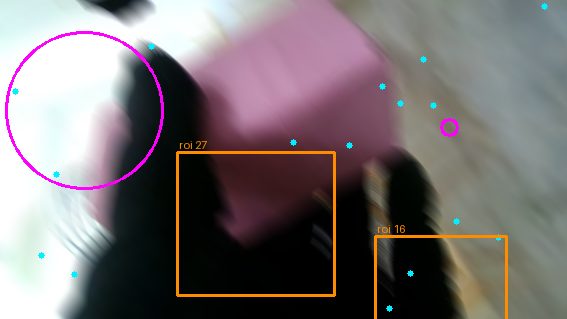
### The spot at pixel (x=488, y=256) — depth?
Roughly 24.9 cm

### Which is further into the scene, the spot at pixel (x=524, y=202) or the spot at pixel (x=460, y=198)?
The spot at pixel (x=460, y=198)

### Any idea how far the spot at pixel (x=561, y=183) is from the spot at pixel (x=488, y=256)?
Roughly 16.9 cm

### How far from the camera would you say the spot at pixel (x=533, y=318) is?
Roughly 22.2 cm

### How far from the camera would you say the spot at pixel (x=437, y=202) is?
Roughly 32.3 cm

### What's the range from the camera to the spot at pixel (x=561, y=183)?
Roughly 11.4 cm

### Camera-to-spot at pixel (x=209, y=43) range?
Roughly 64.5 cm

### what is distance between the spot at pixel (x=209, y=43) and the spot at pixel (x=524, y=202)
Roughly 64.6 cm

